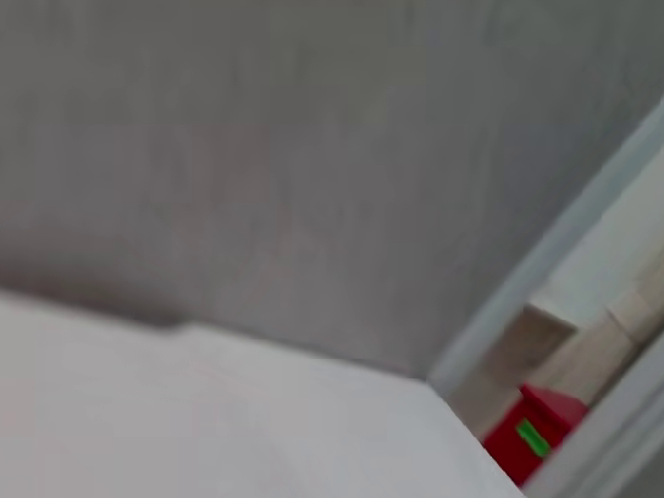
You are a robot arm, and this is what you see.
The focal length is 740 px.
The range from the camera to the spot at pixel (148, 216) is 515 millimetres.
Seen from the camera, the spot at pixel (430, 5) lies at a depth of 521 millimetres.
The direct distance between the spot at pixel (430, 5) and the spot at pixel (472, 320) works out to 375 millimetres.
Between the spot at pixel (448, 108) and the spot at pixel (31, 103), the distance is 304 millimetres.
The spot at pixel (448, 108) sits 586 millimetres from the camera.
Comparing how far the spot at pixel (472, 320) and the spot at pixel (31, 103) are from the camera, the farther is the spot at pixel (472, 320).
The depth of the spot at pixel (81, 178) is 486 millimetres.
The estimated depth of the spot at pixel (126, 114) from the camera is 468 millimetres.
